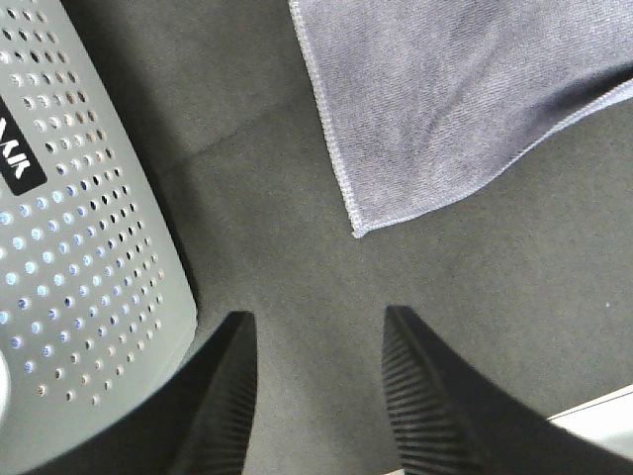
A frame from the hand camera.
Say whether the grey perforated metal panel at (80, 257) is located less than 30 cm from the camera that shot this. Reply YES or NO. YES
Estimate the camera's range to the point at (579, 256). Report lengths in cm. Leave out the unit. 27.9
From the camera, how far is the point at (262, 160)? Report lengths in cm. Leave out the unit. 29.3
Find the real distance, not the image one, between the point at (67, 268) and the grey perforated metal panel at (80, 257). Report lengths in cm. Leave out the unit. 1.0
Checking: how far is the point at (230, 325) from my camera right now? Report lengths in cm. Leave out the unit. 10.7
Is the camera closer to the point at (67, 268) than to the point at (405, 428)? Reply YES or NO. NO
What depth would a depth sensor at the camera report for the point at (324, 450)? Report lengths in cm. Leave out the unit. 34.8
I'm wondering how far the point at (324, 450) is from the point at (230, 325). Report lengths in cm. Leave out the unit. 28.1
